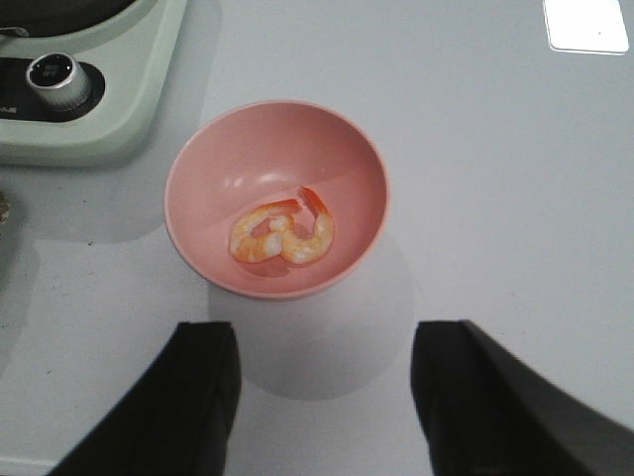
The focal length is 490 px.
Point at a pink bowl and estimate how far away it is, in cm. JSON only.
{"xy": [252, 158], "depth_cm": 33.8}
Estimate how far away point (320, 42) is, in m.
0.425
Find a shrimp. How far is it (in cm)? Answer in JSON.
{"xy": [250, 248], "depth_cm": 31.9}
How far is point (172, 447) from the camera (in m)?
0.076
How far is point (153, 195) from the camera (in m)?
0.361
